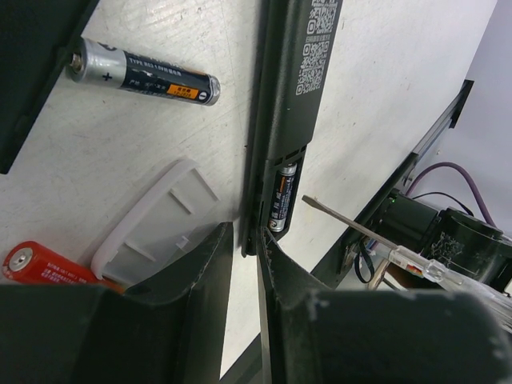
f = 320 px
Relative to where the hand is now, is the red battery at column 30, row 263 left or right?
left
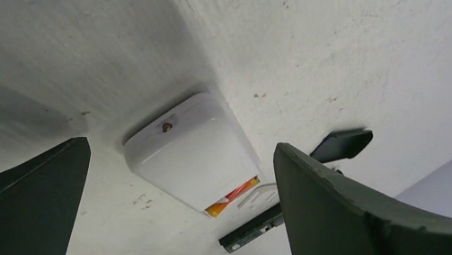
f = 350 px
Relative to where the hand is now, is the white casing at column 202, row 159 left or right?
right
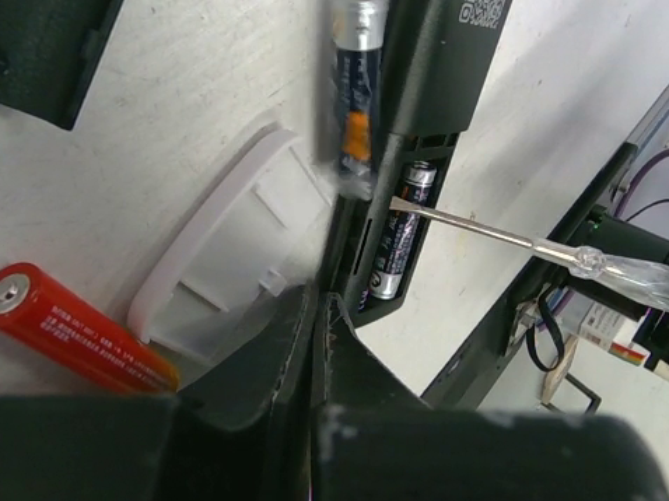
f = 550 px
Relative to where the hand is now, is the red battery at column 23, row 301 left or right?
left
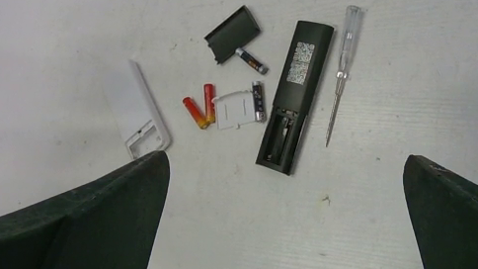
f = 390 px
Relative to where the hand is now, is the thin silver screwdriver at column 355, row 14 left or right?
right
